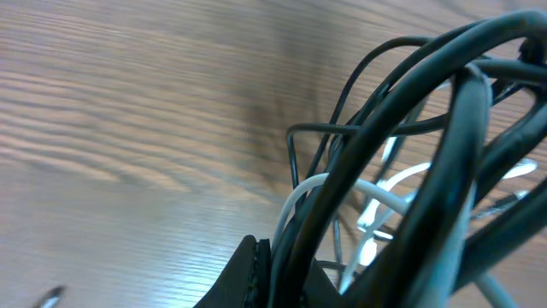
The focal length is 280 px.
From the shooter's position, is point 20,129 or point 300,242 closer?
point 300,242

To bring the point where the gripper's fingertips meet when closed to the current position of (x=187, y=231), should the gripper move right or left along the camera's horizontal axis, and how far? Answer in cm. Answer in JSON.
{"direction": "left", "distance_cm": 7.4}

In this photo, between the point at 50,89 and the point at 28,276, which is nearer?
the point at 28,276

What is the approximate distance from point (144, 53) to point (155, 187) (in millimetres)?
125

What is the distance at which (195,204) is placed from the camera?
24.1 centimetres

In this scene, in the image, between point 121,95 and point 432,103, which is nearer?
point 121,95

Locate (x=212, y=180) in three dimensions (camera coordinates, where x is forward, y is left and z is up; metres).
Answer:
(0.244, 0.056, -0.023)

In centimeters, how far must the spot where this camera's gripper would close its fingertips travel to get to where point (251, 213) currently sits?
15.0

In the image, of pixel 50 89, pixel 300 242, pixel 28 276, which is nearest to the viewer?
pixel 300 242

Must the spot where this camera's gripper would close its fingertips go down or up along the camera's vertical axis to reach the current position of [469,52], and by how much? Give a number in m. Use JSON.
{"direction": "up", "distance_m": 0.055}

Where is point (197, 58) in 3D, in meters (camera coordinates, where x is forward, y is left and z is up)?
(0.259, 0.073, 0.090)

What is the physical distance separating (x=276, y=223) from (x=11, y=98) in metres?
0.26

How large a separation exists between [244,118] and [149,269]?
0.15m

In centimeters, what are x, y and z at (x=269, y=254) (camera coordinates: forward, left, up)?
(8.4, 0.2, -3.0)

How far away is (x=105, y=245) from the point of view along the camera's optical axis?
230 millimetres

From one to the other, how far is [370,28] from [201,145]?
0.20m

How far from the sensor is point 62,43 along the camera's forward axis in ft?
0.82

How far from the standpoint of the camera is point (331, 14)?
0.28m

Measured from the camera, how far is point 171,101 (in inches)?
9.90

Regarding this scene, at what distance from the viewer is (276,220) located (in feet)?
0.80

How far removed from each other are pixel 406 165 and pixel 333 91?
0.319ft

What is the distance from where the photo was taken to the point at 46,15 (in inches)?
10.00

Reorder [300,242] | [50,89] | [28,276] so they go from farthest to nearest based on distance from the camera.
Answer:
[50,89], [28,276], [300,242]

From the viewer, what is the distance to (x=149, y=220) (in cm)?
23.6

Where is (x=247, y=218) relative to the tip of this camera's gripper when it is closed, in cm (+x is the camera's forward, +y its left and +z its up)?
(14.7, 2.4, -2.2)

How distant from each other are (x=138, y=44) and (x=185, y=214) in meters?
0.16

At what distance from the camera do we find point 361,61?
0.890 feet
